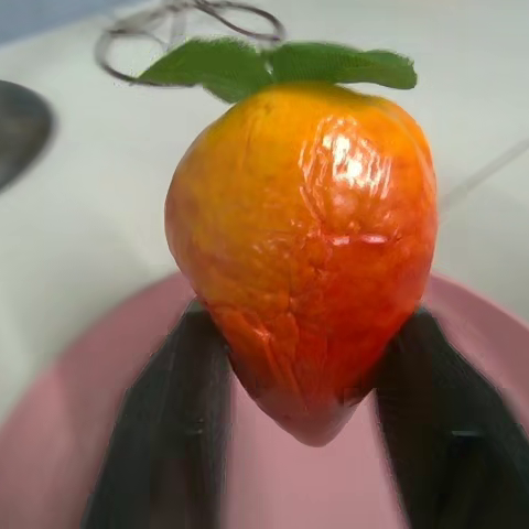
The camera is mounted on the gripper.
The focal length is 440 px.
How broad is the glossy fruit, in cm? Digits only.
4.6
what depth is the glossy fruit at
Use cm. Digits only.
6.4
